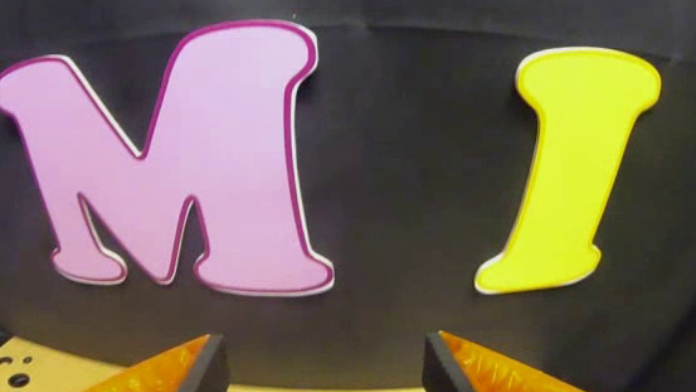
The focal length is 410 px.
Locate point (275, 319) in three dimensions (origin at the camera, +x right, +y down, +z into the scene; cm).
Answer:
(-8.3, 16.5, 45.0)

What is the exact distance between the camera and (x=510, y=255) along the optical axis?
0.395 meters

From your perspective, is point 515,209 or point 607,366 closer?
point 515,209

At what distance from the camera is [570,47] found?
287mm

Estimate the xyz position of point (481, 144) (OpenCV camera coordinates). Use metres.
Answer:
(0.116, -0.049, 0.336)

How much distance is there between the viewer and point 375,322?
0.449 metres

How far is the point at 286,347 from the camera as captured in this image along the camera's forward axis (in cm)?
48.2

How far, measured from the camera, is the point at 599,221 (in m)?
0.372

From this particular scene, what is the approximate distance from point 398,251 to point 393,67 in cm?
19.8

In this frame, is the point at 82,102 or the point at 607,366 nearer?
the point at 82,102

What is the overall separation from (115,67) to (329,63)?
191 millimetres

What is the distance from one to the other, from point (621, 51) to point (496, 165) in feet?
0.576

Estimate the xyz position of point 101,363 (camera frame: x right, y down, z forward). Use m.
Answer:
(-0.484, 0.394, 0.638)

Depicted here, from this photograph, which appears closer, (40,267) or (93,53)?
(93,53)

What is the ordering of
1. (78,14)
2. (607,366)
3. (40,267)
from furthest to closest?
1. (607,366)
2. (40,267)
3. (78,14)

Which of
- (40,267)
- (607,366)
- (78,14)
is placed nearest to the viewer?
(78,14)

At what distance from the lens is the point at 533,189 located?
0.354m

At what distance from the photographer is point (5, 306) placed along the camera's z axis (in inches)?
19.39

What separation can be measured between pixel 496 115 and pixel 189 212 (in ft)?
0.982

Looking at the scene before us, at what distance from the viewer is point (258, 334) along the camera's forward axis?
468 millimetres

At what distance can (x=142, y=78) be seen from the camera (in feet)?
0.998

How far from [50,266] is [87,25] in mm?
353

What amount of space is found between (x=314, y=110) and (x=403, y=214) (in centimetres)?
13.6
